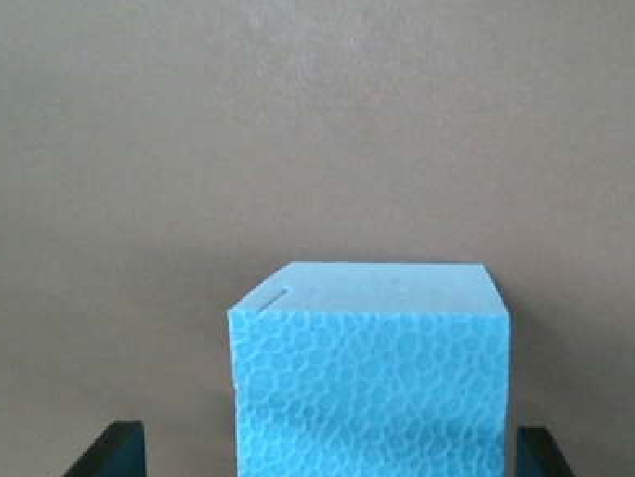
To line the tool tip up with the blue block at pixel <373, 420>, do you move up or down in the image?
(a) up
(b) down
(a)
The gripper needs to line up with the blue block at pixel <373, 420>; what side-to-side move does that take? Roughly is fine.
right by 0.01 m
